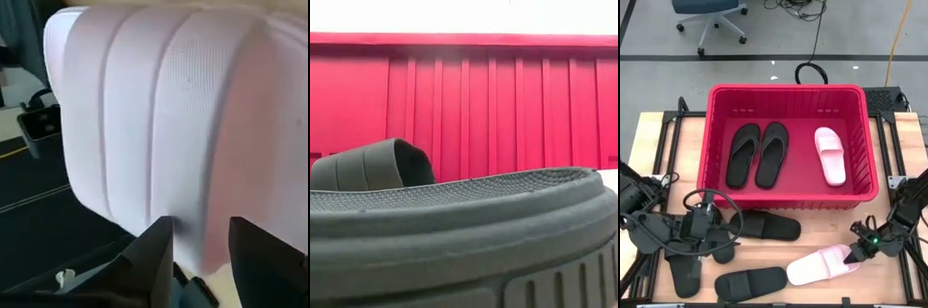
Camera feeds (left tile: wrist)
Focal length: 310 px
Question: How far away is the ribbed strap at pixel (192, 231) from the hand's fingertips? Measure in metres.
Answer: 0.005

